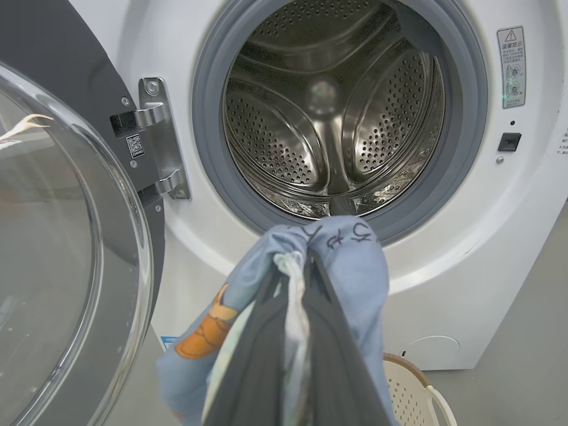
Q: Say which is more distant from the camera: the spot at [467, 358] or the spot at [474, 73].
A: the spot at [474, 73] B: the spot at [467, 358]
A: B: the spot at [467, 358]
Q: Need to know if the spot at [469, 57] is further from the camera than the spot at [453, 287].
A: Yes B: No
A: B: No
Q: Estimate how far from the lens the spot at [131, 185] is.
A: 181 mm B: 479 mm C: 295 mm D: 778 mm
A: A: 181 mm
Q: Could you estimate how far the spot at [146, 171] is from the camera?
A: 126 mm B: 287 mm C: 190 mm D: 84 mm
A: B: 287 mm
